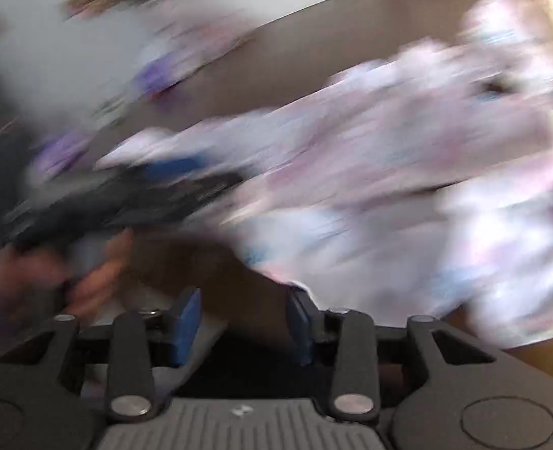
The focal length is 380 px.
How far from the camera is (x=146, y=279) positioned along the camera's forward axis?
0.886 ft

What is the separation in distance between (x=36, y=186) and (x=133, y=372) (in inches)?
8.20

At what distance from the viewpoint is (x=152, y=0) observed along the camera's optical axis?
3.096 feet

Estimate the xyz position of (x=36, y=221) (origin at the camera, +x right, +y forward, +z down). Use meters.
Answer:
(-0.152, 0.207, -0.001)

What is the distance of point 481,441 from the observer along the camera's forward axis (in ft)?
0.15

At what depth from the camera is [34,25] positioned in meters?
1.54

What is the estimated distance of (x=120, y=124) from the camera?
2.862 ft

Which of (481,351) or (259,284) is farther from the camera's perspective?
(259,284)

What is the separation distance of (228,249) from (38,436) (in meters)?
0.20

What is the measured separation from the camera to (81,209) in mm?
215

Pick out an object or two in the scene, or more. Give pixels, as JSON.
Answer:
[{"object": "garment", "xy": [423, 163]}]

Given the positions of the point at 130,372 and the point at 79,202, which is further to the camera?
the point at 79,202

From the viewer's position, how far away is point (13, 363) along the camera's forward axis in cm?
6.4

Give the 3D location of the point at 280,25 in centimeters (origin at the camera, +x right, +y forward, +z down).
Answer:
(1.5, 80.8, -46.8)

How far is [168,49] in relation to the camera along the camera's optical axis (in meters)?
0.85

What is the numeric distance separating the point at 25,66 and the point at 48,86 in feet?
0.85

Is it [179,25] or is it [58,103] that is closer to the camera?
[179,25]

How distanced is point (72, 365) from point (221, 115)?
0.45 m
